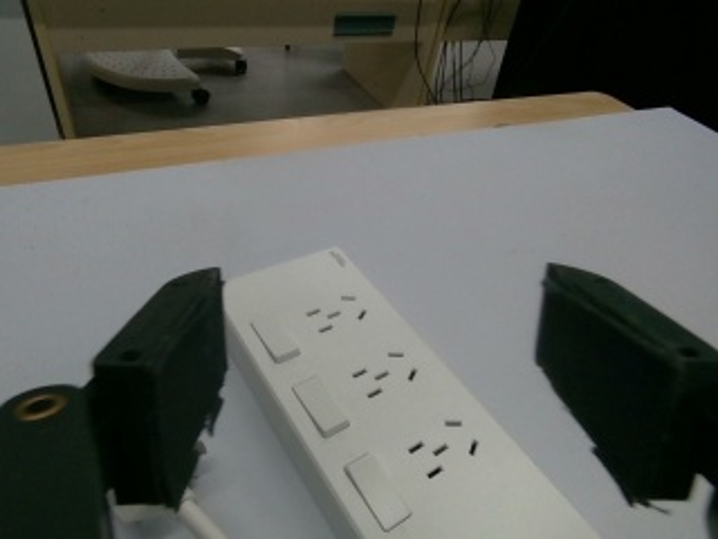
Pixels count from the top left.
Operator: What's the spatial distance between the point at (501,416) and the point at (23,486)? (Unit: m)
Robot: 0.247 meters
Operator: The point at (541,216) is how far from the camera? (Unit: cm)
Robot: 41.8 centimeters
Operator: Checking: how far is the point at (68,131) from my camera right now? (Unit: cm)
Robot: 133.8 centimeters
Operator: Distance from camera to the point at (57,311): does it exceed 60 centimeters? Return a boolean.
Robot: false
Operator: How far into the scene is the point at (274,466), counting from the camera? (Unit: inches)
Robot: 8.8 inches
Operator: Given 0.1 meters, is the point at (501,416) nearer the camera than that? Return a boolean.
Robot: false
